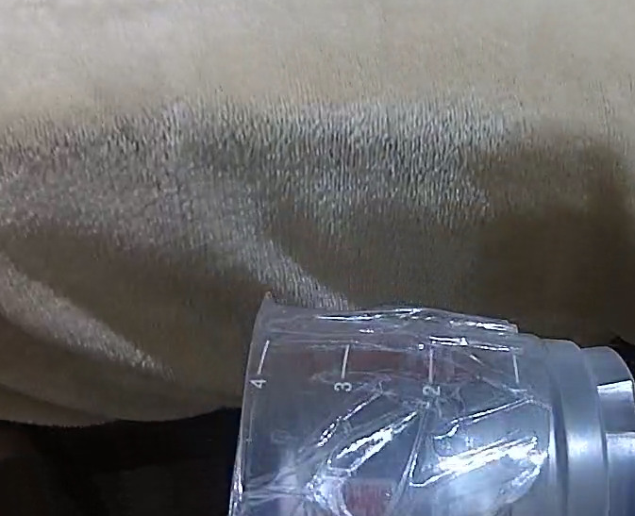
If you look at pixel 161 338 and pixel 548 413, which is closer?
pixel 548 413

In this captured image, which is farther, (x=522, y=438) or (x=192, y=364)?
(x=192, y=364)

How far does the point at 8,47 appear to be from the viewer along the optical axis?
0.411 feet

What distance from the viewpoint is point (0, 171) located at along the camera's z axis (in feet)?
0.403

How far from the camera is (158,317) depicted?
0.162 m

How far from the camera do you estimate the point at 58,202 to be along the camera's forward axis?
0.428 feet

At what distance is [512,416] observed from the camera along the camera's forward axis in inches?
3.53

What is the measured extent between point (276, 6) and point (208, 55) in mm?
24

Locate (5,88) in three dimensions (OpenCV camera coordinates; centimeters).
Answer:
(-7.6, -4.1, 12.1)

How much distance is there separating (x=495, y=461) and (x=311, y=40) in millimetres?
106

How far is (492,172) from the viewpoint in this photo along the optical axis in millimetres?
150

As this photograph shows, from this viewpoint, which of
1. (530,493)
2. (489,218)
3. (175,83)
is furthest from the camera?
(489,218)

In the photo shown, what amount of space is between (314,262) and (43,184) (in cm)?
7.6

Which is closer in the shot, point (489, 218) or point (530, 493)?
point (530, 493)

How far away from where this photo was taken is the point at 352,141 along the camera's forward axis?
140 mm

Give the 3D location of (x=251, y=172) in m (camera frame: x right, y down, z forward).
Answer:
(-0.016, -0.020, 0.139)

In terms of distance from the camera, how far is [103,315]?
0.516 feet

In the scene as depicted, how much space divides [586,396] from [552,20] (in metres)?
0.120

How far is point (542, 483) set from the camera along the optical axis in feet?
0.274

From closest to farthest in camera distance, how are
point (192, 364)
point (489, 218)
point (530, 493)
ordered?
point (530, 493) < point (489, 218) < point (192, 364)

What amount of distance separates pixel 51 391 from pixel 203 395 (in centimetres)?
5.6

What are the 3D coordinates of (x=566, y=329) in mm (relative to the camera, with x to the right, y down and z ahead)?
(104, 29, 227)
